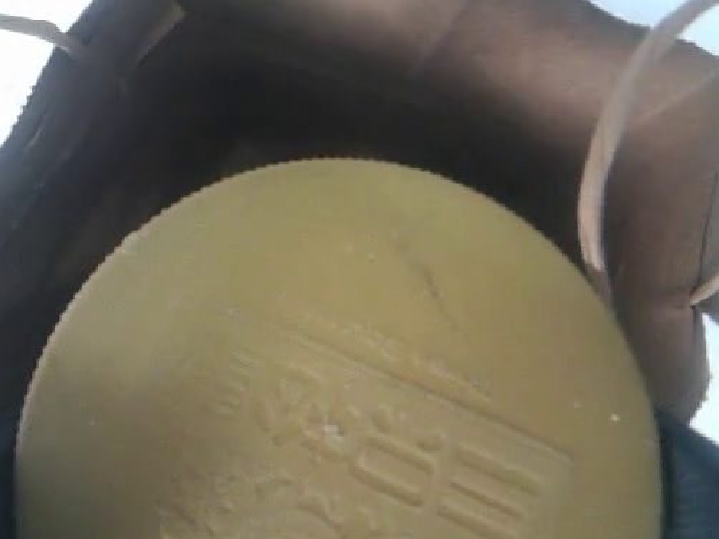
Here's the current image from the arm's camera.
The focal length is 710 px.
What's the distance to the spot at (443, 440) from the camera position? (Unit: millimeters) 96 mm
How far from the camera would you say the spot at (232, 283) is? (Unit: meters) 0.099 m
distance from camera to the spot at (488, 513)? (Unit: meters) 0.094 m
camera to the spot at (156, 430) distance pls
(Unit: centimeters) 9.4 cm
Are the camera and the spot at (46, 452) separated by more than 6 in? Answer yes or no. No
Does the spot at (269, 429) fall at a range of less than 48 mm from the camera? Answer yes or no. No
